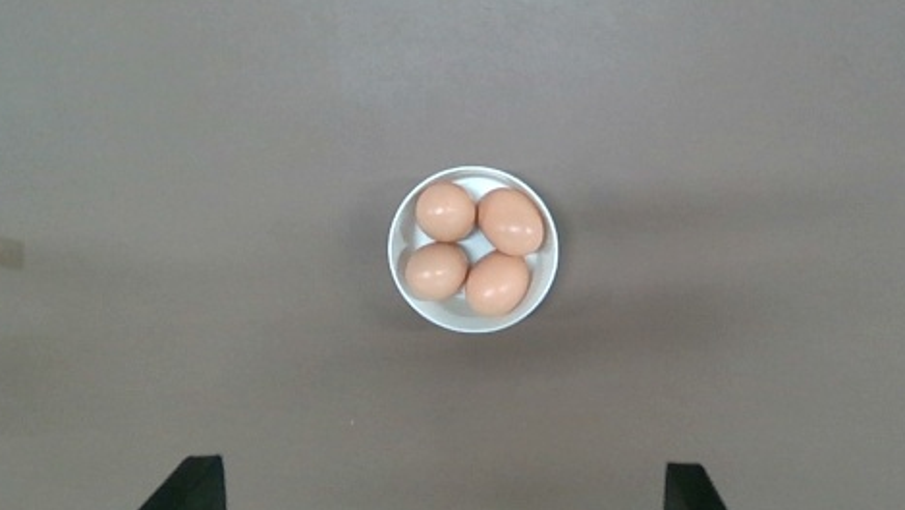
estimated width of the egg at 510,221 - 1.5 in.
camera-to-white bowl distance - 21.7 in.
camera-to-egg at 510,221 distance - 20.4 in.
